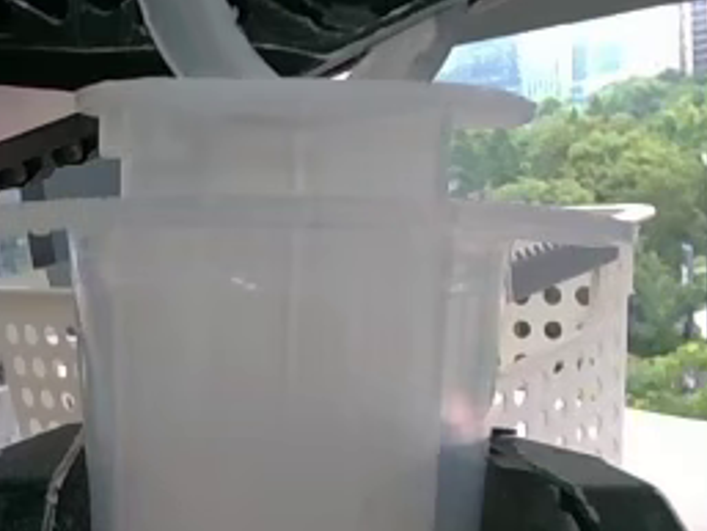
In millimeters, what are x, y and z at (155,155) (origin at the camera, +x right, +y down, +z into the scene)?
(-15, -8, 81)

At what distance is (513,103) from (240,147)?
0.020m

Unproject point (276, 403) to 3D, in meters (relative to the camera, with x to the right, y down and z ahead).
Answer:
(-0.006, 0.010, 0.080)

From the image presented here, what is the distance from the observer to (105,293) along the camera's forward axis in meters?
0.080

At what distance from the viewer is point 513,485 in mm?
87

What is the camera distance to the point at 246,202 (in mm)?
79

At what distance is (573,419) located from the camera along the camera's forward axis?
1.378ft

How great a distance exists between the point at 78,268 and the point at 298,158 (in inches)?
0.73

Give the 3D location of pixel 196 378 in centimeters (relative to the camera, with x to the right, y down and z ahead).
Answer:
(-1.2, 0.8, 8.0)

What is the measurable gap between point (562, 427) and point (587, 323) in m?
0.039

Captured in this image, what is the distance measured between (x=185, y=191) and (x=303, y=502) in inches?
0.98

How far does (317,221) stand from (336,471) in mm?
18

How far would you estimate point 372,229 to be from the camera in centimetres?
8.1

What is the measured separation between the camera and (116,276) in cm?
8.0

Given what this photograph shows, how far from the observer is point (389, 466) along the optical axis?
0.082 m

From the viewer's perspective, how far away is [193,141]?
0.266ft

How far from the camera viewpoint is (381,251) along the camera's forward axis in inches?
3.20

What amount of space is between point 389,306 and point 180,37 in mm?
27
